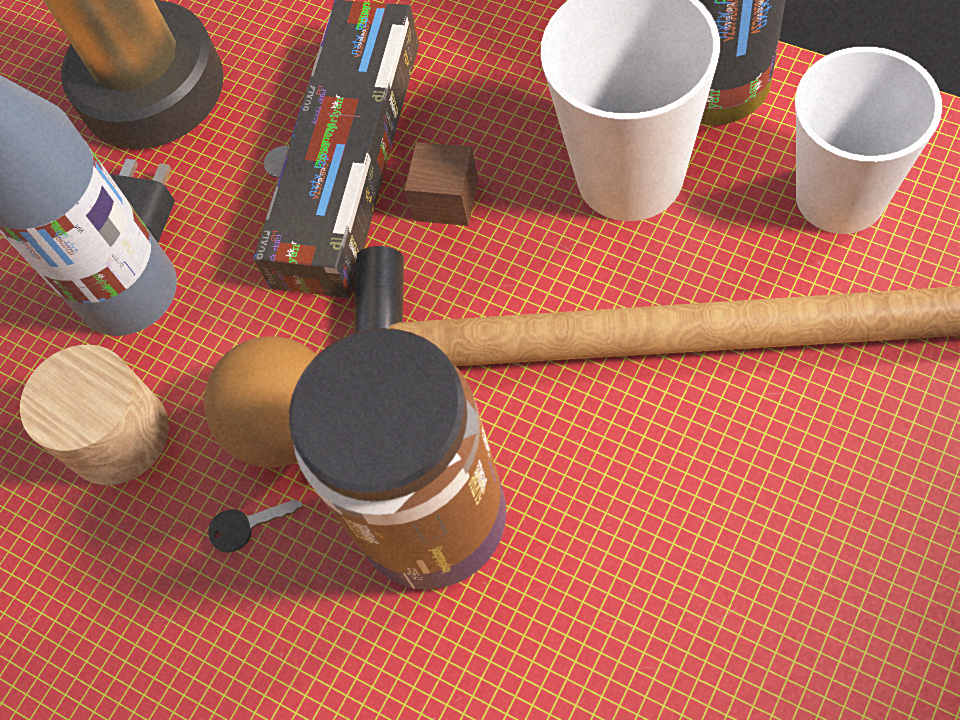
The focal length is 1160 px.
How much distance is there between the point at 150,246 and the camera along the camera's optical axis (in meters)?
0.63

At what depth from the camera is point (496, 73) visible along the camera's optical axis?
70.5cm

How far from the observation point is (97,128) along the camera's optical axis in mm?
700

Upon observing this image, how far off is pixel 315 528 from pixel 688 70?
1.002 ft

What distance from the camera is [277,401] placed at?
0.56 metres

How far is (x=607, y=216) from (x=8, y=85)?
12.40 inches

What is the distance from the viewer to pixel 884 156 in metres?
0.55

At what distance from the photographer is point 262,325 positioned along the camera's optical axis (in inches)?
25.54

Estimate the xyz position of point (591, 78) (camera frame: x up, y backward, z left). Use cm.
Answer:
(15.2, -62.6, -6.0)

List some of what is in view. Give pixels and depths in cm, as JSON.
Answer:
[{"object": "cup", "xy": [863, 122], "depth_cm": 61.8}, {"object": "cylinder", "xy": [94, 415], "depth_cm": 57.8}]

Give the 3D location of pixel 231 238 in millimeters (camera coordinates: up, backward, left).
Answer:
(71, -676, 145)

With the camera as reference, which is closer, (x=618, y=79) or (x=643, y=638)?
(x=643, y=638)

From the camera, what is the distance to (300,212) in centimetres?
63.5

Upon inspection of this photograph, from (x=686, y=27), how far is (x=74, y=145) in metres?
0.30

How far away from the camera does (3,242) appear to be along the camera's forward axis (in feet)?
2.28

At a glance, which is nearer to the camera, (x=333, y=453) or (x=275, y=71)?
(x=333, y=453)

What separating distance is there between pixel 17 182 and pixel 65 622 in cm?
22.3

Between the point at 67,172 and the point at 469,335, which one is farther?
the point at 469,335
